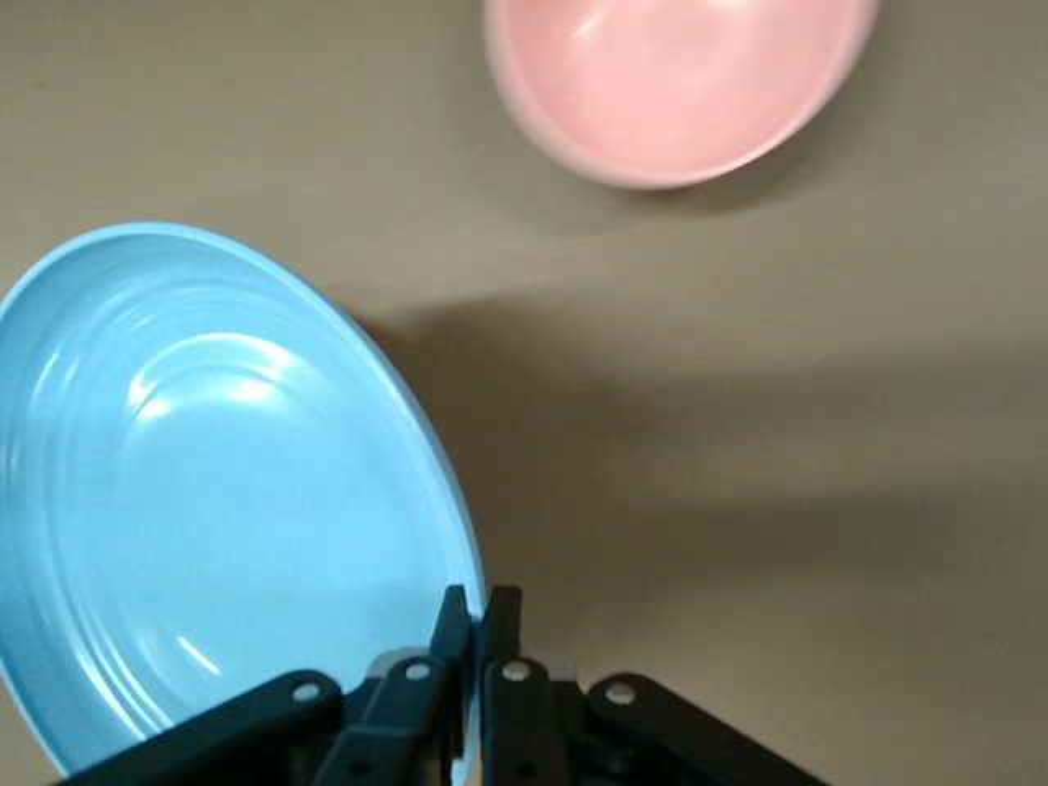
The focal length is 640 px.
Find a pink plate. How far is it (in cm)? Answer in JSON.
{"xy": [645, 94], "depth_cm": 27.4}
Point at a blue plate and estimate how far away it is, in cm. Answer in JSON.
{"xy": [231, 503], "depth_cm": 16.4}
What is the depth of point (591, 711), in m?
0.109
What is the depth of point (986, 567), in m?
0.285
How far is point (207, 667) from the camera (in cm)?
17.3
